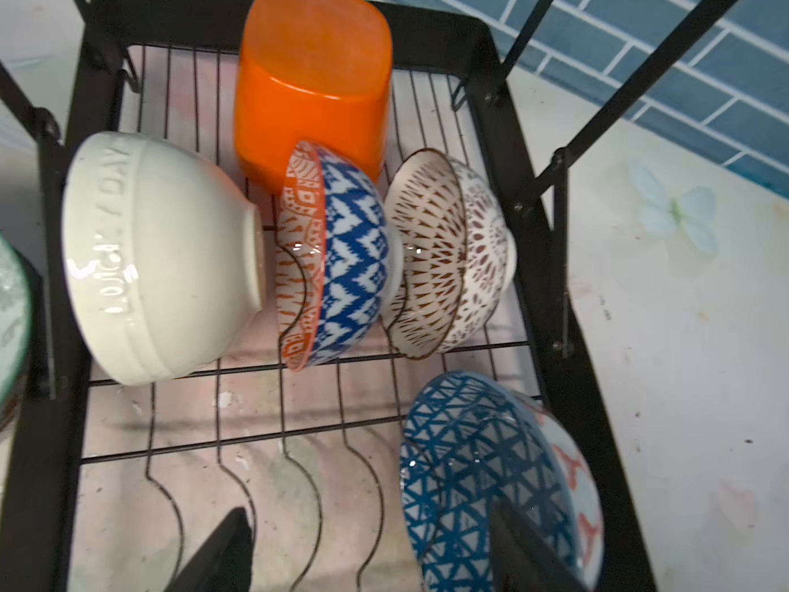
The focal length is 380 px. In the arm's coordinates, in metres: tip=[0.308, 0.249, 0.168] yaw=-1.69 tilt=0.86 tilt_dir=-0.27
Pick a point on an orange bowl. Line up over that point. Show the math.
Orange bowl: pixel (314, 73)
Spot straight below the gripper: (319, 492)
Gap right in the image ~ -0.019 m
Gap up in the image ~ 0.197 m
Image right, in the arm's axes = (cos(yaw), sin(yaw)) = (cos(-1.69), sin(-1.69)) = (-0.119, -0.993)
Image up, in the arm's axes = (-sin(yaw), cos(yaw)) = (0.993, -0.119)
Move = gap right * image right + gap up * image up = -0.019 * (-0.119, -0.993) + 0.197 * (0.993, -0.119) = (0.198, -0.005) m
New position = tip + move = (0.308, 0.249) + (0.198, -0.005) = (0.506, 0.244) m
Distance to move = sqrt(0.198**2 + (-0.005)**2) = 0.198 m
Lined up to begin with (within 0.02 m)? 0.198 >= 0.02, so no
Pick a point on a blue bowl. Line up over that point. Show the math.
Blue bowl: pixel (476, 457)
Spot straight below the gripper: (319, 492)
Gap right in the image ~ 0.082 m
Gap up in the image ~ 0.018 m
Image right, in the arm's axes = (cos(yaw), sin(yaw)) = (cos(-1.69), sin(-1.69)) = (-0.119, -0.993)
Image up, in the arm's axes = (-sin(yaw), cos(yaw)) = (0.993, -0.119)
Move = gap right * image right + gap up * image up = 0.082 * (-0.119, -0.993) + 0.018 * (0.993, -0.119) = (0.008, -0.084) m
New position = tip + move = (0.308, 0.249) + (0.008, -0.084) = (0.316, 0.165) m
Distance to move = sqrt(0.008**2 + (-0.084)**2) = 0.084 m
Lined up to begin with (within 0.02 m)? 0.084 >= 0.02, so no
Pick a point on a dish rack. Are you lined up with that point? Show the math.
Dish rack: pixel (160, 19)
Spot straight below the gripper: (319, 492)
Gap right in the image ~ -0.129 m
Gap up in the image ~ 0.292 m
Image right, in the arm's axes = (cos(yaw), sin(yaw)) = (cos(-1.69), sin(-1.69)) = (-0.119, -0.993)
Image up, in the arm's axes = (-sin(yaw), cos(yaw)) = (0.993, -0.119)
Move = gap right * image right + gap up * image up = -0.129 * (-0.119, -0.993) + 0.292 * (0.993, -0.119) = (0.305, 0.093) m
New position = tip + move = (0.308, 0.249) + (0.305, 0.093) = (0.613, 0.342) m
Distance to move = sqrt(0.305**2 + 0.093**2) = 0.319 m
Lined up (within 0.02 m)? 0.319 >= 0.02, so no
